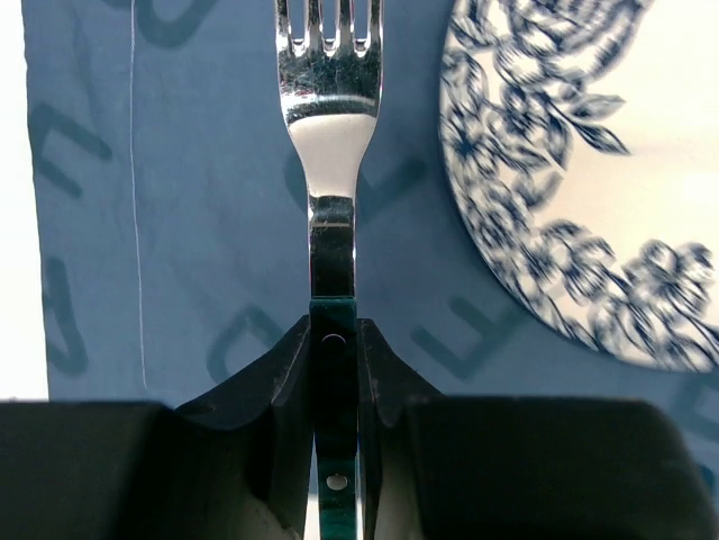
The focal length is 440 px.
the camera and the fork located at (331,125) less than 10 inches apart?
yes
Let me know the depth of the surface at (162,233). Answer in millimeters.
205 millimeters
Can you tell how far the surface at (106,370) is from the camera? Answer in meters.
0.22 meters
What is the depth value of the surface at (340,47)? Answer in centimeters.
11 centimeters
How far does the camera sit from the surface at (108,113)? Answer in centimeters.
19 centimeters
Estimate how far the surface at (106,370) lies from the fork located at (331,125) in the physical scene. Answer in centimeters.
19 centimeters
